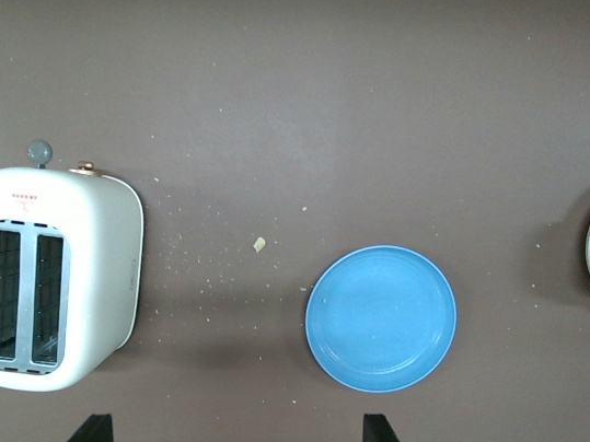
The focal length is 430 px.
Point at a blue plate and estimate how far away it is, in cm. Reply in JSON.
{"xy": [380, 310], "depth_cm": 56.9}
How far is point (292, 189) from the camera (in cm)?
55.2
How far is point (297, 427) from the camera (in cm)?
59.6
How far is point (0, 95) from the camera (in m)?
0.53
